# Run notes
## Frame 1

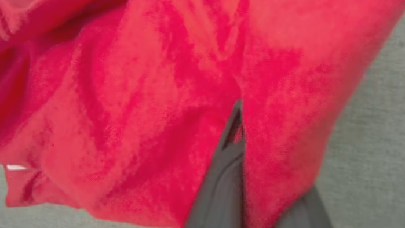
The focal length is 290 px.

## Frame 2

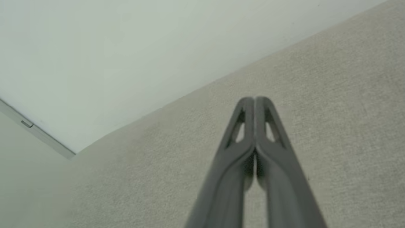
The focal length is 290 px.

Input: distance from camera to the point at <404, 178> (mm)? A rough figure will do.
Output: 197
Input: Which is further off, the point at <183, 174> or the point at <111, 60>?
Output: point at <111, 60>
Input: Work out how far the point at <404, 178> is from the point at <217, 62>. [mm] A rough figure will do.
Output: 597
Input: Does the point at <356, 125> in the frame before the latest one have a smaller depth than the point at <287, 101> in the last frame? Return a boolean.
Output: True
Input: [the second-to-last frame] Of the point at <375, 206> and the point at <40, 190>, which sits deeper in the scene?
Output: point at <40, 190>
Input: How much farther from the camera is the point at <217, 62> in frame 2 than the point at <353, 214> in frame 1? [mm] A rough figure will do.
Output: 615
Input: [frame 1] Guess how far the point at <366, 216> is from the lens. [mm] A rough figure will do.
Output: 134
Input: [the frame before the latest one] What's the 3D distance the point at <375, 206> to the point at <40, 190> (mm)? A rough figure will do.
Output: 188
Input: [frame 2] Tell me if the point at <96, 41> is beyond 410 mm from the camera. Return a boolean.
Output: True
